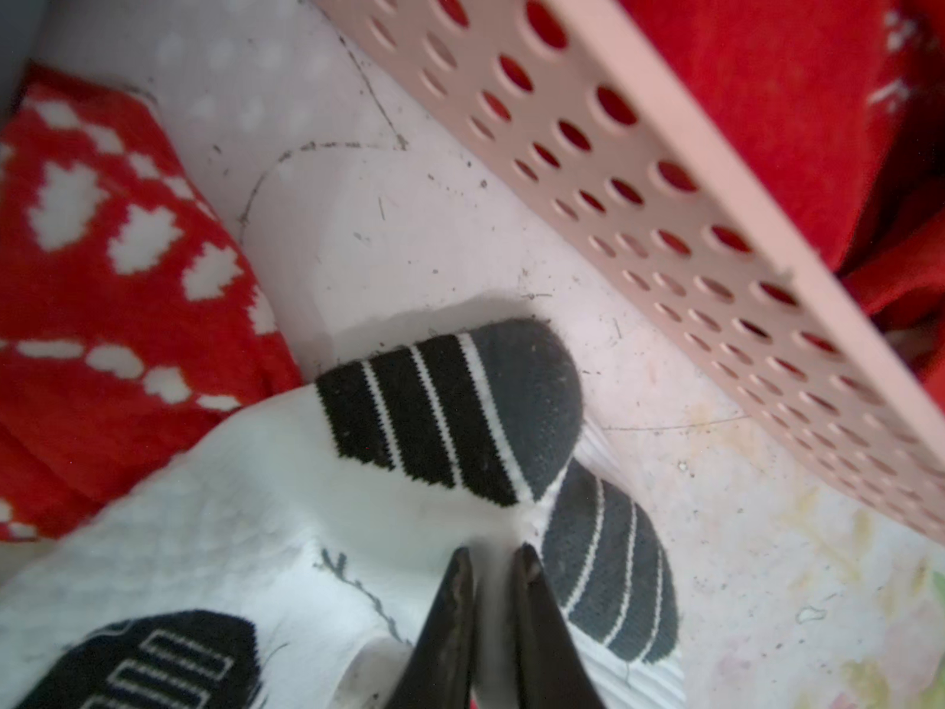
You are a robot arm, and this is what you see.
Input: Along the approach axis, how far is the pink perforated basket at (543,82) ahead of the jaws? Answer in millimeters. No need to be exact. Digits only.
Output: 14
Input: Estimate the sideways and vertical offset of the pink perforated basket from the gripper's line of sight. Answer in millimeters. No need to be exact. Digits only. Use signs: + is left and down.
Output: (-8, -95)
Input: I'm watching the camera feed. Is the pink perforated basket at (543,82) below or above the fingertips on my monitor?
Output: above
